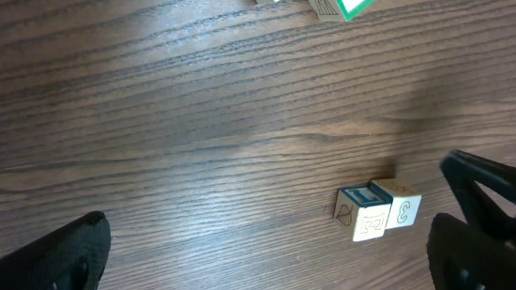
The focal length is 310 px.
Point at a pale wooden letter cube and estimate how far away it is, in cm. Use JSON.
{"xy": [362, 208], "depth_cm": 22.7}
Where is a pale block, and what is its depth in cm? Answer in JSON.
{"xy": [406, 200], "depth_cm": 24.2}
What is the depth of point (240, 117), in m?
0.203
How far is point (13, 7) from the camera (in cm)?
14.4
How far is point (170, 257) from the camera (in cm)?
21.5
